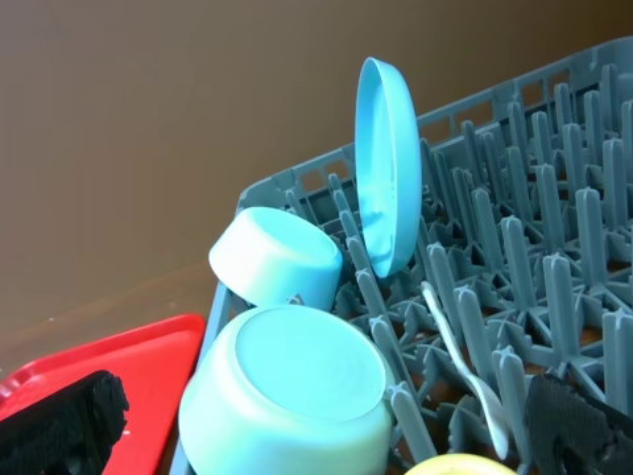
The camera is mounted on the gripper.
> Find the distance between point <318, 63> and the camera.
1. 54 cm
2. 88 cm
1
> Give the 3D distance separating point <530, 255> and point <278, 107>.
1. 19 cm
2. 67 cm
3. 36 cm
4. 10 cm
3
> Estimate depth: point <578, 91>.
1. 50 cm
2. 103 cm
1
